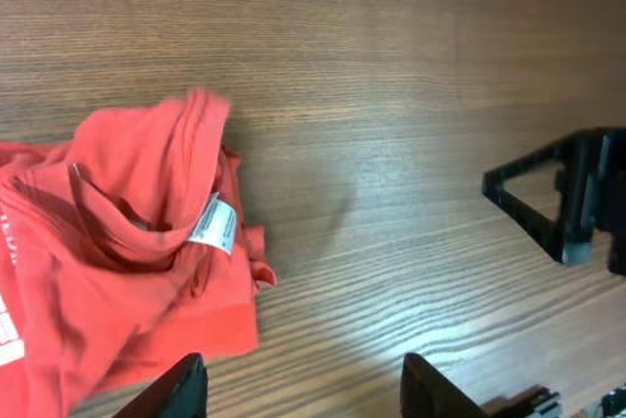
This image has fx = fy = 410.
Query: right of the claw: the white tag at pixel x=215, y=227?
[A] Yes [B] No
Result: B
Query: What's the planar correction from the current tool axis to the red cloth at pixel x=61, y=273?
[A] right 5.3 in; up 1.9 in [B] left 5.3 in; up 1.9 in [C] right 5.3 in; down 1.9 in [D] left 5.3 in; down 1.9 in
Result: D
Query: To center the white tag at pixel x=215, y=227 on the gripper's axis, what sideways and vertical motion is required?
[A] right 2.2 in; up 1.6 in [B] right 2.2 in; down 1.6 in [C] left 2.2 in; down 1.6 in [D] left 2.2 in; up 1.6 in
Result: C
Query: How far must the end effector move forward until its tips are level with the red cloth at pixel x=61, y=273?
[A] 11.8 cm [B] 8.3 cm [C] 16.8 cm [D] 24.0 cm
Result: A
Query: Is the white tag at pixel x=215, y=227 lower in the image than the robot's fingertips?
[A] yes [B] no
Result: B
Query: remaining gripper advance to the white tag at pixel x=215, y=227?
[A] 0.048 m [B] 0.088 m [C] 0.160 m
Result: C
